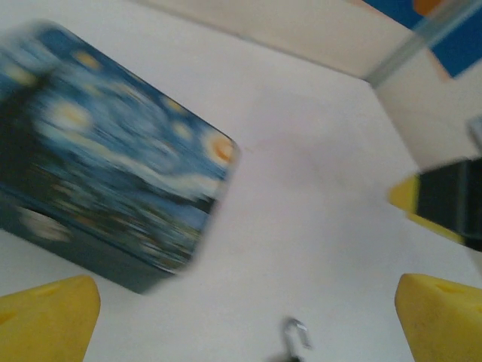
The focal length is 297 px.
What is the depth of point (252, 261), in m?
0.297
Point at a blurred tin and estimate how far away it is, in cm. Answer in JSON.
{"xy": [105, 173], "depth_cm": 18.1}
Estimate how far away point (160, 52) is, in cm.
37.9
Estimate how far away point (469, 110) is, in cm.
60.9
